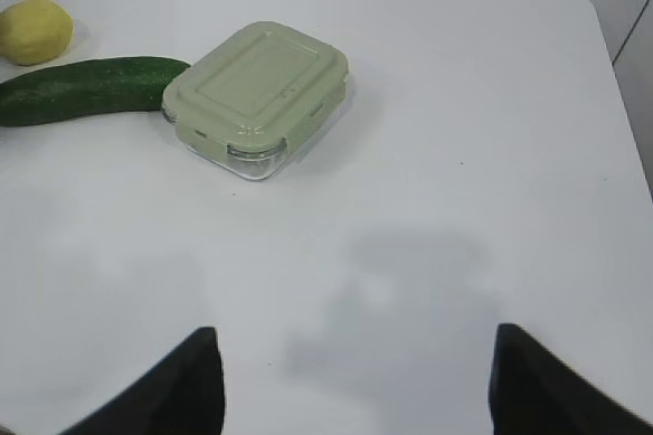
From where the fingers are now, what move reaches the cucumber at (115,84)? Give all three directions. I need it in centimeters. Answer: Left by 18.4 cm, up by 0.9 cm and forward by 36.2 cm.
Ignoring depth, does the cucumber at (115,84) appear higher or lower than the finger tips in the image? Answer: Higher.
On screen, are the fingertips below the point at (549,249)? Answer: Yes.
